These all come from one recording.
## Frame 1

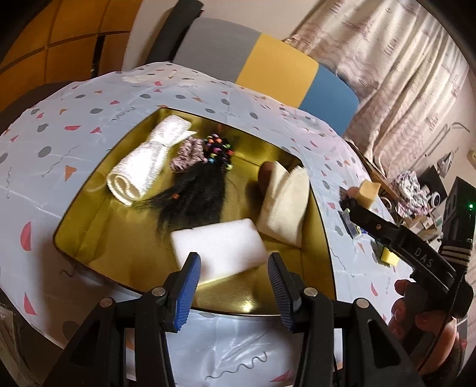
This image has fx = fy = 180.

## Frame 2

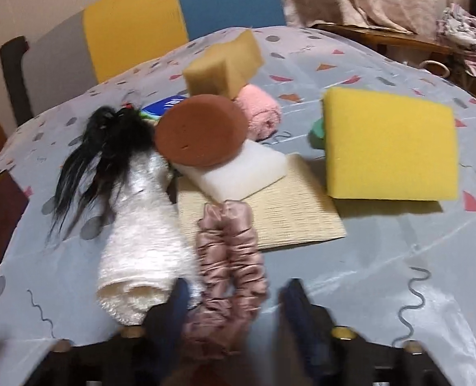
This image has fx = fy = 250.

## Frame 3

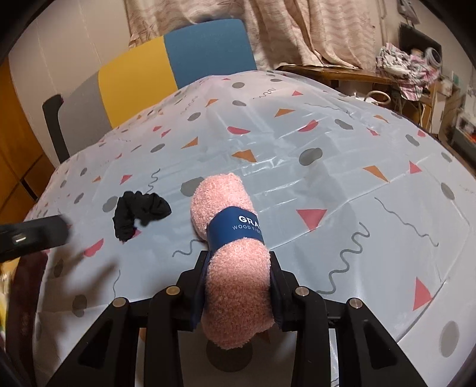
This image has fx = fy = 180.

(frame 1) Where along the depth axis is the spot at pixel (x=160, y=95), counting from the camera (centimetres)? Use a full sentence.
From where the picture was taken, the spot at pixel (x=160, y=95) is about 39.3 centimetres away.
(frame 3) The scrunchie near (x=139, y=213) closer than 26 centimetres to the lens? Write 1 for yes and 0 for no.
1
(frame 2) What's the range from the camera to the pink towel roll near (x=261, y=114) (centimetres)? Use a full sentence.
The pink towel roll near (x=261, y=114) has a depth from the camera of 21.9 centimetres.
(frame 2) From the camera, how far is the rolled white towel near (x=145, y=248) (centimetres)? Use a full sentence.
The distance between the lens and the rolled white towel near (x=145, y=248) is 11.0 centimetres.
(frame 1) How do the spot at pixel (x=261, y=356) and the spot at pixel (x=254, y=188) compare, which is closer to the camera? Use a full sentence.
From the camera's viewpoint, the closer of the spot at pixel (x=261, y=356) and the spot at pixel (x=254, y=188) is the spot at pixel (x=261, y=356).
